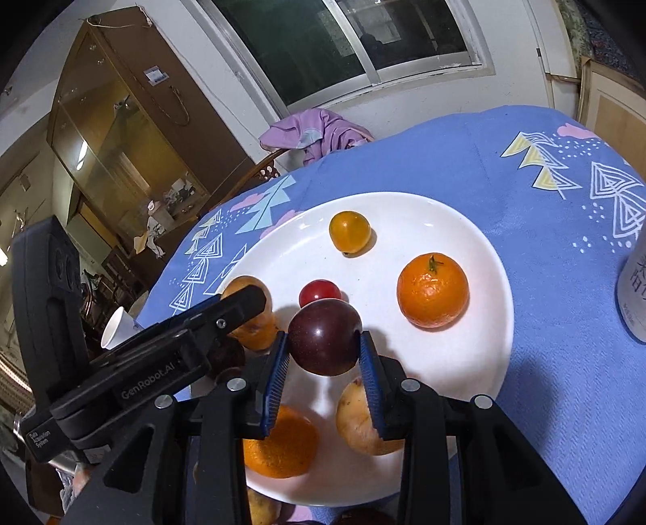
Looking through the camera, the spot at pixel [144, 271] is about 143 cm away.
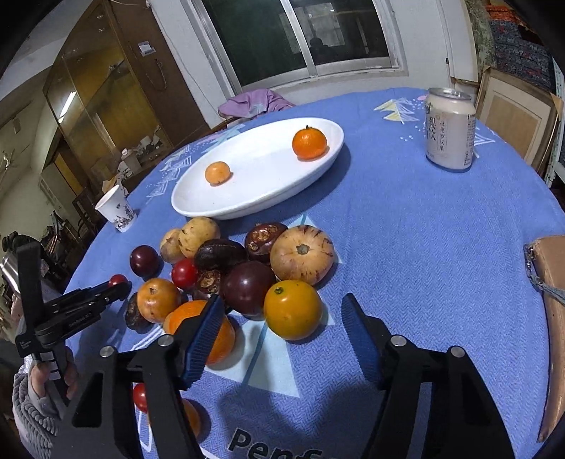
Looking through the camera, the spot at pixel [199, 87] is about 121 cm away.
